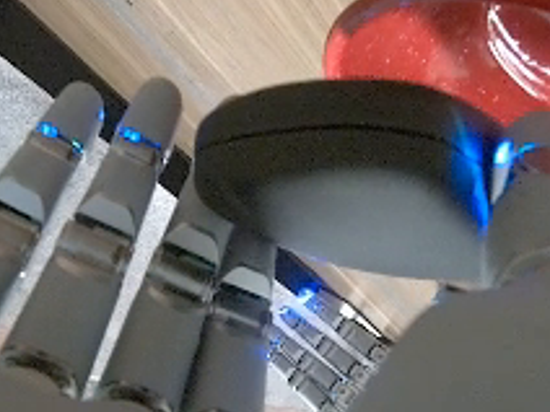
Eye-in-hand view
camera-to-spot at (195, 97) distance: 0.554 meters.
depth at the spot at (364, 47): 0.213 meters.
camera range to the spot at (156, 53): 0.507 meters.
